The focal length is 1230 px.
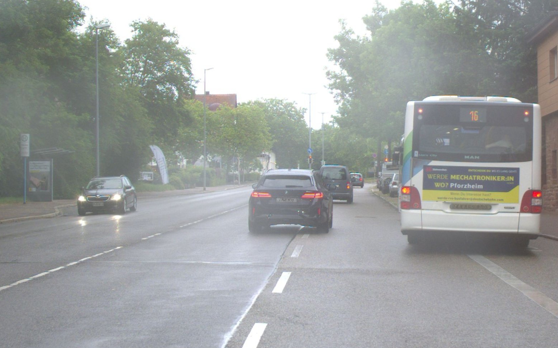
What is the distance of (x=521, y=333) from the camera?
1161 centimetres

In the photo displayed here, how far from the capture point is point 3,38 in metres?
56.2

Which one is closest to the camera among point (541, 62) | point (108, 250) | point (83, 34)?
point (108, 250)

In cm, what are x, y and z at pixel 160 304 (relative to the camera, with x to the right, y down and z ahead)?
(-130, 143, 1360)

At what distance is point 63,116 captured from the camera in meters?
71.2

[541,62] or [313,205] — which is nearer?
[313,205]

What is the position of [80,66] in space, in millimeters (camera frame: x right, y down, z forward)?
(-12369, -6662, 76900)

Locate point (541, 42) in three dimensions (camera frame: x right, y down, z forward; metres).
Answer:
(9.79, -4.88, 45.74)

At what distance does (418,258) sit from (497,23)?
2746 cm

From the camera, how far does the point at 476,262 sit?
20123 mm

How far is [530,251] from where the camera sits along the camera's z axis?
2275cm

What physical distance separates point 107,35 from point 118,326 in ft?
226

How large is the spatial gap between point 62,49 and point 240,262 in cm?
4815

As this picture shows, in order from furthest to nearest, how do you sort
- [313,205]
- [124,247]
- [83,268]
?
1. [313,205]
2. [124,247]
3. [83,268]

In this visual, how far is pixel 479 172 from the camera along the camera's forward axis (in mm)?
21819

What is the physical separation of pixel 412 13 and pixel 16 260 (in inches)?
1360

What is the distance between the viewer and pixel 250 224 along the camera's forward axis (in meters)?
28.2

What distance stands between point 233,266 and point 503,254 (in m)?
5.58

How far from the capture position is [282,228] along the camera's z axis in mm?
28016

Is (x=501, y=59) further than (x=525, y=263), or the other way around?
(x=501, y=59)

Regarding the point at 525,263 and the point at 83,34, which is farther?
the point at 83,34

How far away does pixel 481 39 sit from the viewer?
154ft

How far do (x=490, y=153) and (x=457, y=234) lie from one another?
1.60m
